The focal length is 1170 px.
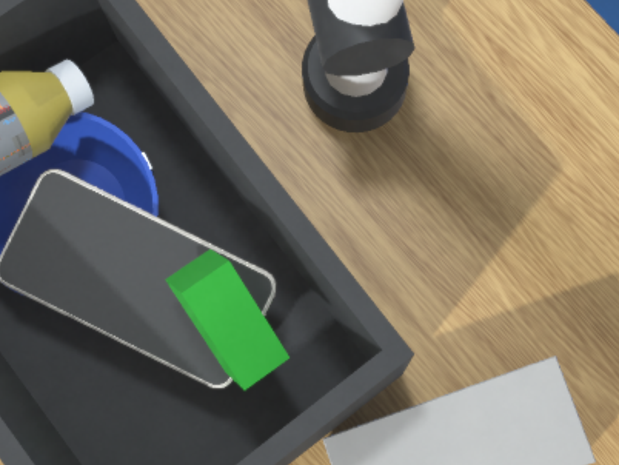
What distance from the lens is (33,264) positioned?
2.286ft

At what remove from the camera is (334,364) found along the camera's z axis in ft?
2.394

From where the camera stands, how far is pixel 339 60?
0.638 m

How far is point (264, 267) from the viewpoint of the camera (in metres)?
0.744

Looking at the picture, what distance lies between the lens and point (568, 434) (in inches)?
26.14

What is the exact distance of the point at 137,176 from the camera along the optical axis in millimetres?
723

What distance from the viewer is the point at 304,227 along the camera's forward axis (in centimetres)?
62.9

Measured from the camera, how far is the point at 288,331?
73.5 cm
